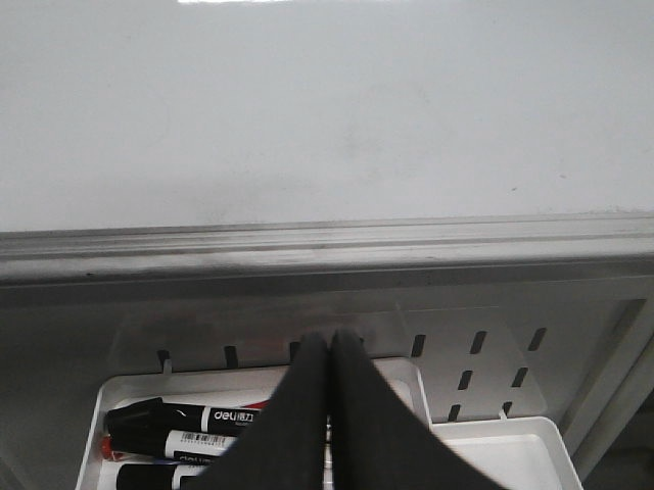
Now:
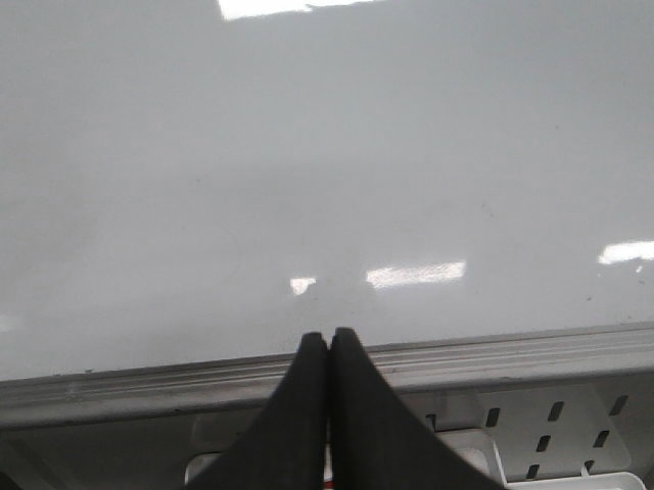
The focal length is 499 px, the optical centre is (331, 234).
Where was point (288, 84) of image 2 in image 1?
out of view
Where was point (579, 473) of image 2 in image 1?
[498, 416]
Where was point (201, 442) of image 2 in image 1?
[119, 361]
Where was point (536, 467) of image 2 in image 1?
[458, 407]
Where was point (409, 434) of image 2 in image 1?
on the gripper
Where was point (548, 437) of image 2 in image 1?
[470, 372]
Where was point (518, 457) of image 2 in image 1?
[442, 397]
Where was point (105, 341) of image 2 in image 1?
[14, 200]
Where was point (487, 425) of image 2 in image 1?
[413, 354]
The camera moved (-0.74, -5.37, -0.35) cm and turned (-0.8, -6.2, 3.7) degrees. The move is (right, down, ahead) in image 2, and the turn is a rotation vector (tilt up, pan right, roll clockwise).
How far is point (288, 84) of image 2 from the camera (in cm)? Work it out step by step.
Match in image 1: out of view, so can't triangulate
Depth by eye ≈ 21.3 cm
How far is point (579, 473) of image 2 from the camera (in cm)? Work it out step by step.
Match in image 1: (498, 416)
Lens distortion: small
With the camera's turn undone = (498, 416) rotated by (0.8, 6.2, -3.7) degrees = (571, 403)
Disparity in y = 403 − 473 = -70 px
Pixels from centre = 403 − 234 = 169 px
Depth = (focal length × move down − pixels from centre × move ahead) / disparity = (499 × (-5.37) − 169 × (-0.35)) / (-70) = (-2679.63 − (-59.15)) / (-70) = -2620.48 / (-70) = 37.4 cm
